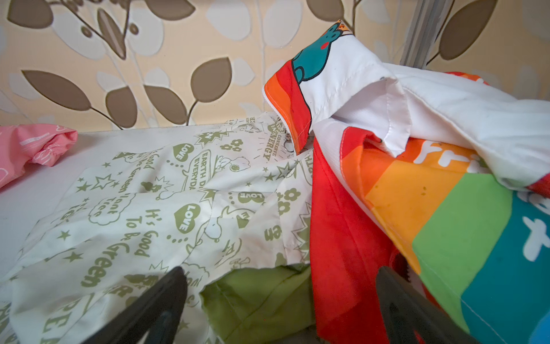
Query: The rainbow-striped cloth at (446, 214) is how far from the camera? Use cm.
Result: 11.1
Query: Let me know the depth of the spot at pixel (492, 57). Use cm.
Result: 27.3
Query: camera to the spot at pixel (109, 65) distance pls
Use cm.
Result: 39.1
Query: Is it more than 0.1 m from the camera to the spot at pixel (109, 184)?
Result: Yes.
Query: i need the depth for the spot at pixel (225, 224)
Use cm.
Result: 20.1
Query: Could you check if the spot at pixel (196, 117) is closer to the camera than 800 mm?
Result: Yes.
